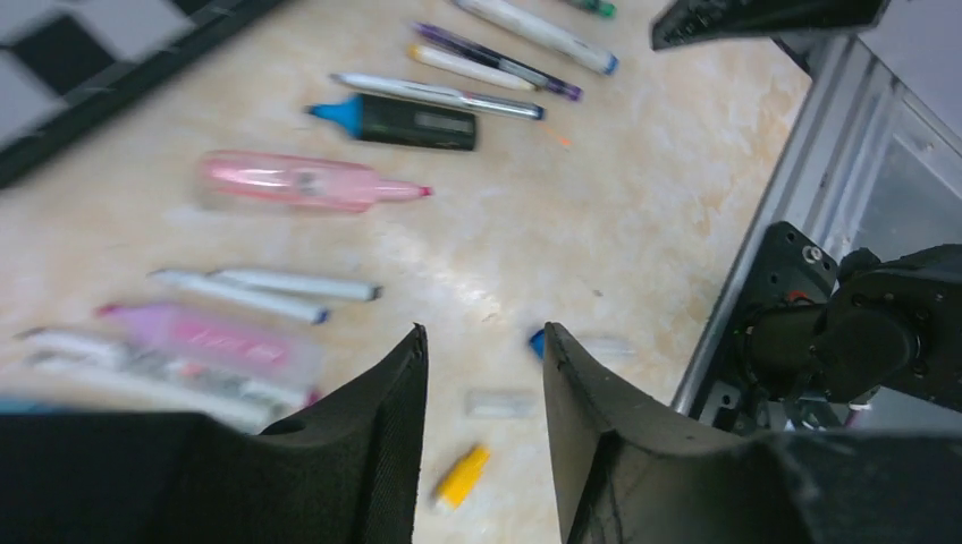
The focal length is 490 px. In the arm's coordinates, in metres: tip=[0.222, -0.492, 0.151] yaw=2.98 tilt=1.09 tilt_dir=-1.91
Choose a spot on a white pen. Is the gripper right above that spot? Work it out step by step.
White pen: pixel (429, 56)
Spot straight below the gripper: (411, 349)
Error right in the picture: about 0.003 m
Error up in the picture: about 0.178 m
Picture right, in the arm's axes = (cos(yaw), sin(yaw)) = (cos(2.98), sin(2.98)) = (-0.987, 0.161)
Picture up, in the arm's axes = (-sin(yaw), cos(yaw)) = (-0.161, -0.987)
Move = error right * picture right + error up * picture up = 0.003 * (-0.987, 0.161) + 0.178 * (-0.161, -0.987) = (-0.032, -0.175) m
Target = tip + move = (0.222, -0.492) + (-0.032, -0.175) = (0.190, -0.667) m
Distance to move = sqrt((-0.032)^2 + (-0.175)^2) = 0.178 m
Lined up (within 0.02 m)? 0.178 >= 0.02, so no
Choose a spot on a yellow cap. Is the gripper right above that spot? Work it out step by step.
Yellow cap: pixel (462, 478)
Spot straight below the gripper: (411, 349)
Error right in the picture: about 0.029 m
Error up in the picture: about -0.070 m
Picture right, in the arm's axes = (cos(yaw), sin(yaw)) = (cos(2.98), sin(2.98)) = (-0.987, 0.161)
Picture up, in the arm's axes = (-sin(yaw), cos(yaw)) = (-0.161, -0.987)
Move = error right * picture right + error up * picture up = 0.029 * (-0.987, 0.161) + (-0.070) * (-0.161, -0.987) = (-0.017, 0.074) m
Target = tip + move = (0.222, -0.492) + (-0.017, 0.074) = (0.205, -0.418) m
Distance to move = sqrt((-0.017)^2 + 0.074^2) = 0.076 m
Lined up (within 0.02 m)? 0.076 >= 0.02, so no
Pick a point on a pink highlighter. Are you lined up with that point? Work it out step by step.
Pink highlighter: pixel (285, 181)
Spot straight below the gripper: (411, 349)
Error right in the picture: about -0.071 m
Error up in the picture: about 0.083 m
Picture right, in the arm's axes = (cos(yaw), sin(yaw)) = (cos(2.98), sin(2.98)) = (-0.987, 0.161)
Picture up, in the arm's axes = (-sin(yaw), cos(yaw)) = (-0.161, -0.987)
Move = error right * picture right + error up * picture up = -0.071 * (-0.987, 0.161) + 0.083 * (-0.161, -0.987) = (0.057, -0.093) m
Target = tip + move = (0.222, -0.492) + (0.057, -0.093) = (0.279, -0.585) m
Distance to move = sqrt(0.057^2 + (-0.093)^2) = 0.109 m
Lined up (within 0.02 m)? 0.109 >= 0.02, so no
